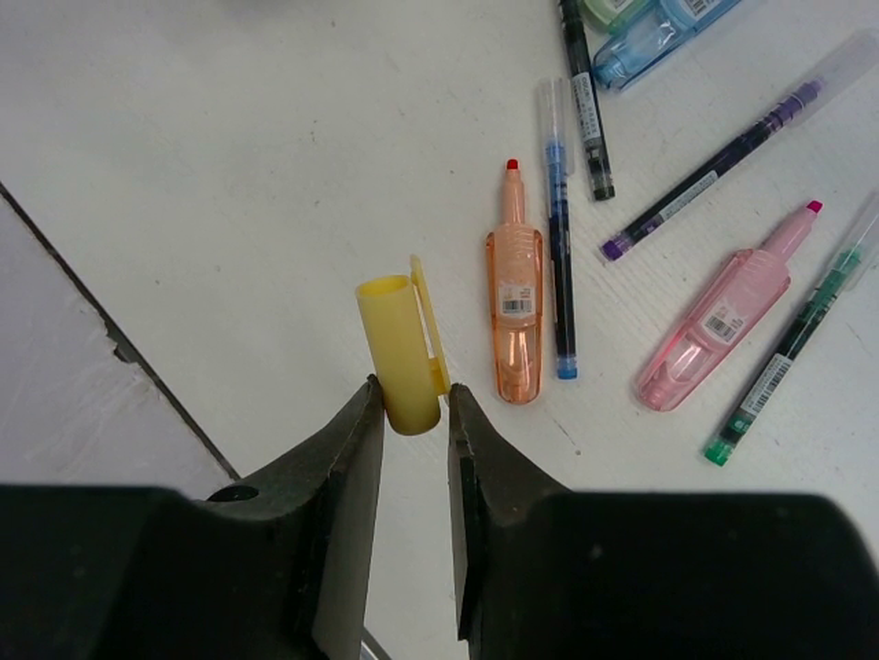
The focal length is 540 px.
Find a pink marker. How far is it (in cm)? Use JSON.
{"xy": [756, 278], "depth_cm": 23.8}
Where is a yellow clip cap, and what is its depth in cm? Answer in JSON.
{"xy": [414, 377], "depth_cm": 13.5}
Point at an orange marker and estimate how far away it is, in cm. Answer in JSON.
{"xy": [514, 246], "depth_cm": 25.3}
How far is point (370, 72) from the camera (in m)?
0.269
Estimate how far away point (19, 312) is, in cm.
31.3
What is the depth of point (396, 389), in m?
0.136
